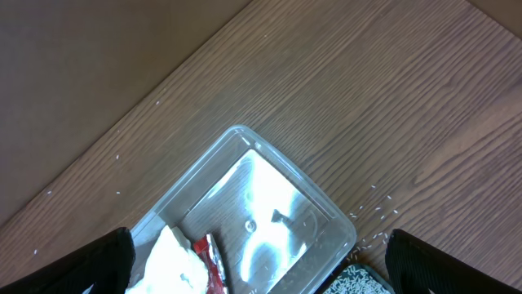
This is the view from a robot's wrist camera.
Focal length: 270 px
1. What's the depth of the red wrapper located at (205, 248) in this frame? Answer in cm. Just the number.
35.4
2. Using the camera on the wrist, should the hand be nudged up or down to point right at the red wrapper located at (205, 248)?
down
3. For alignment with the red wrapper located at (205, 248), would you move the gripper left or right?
left
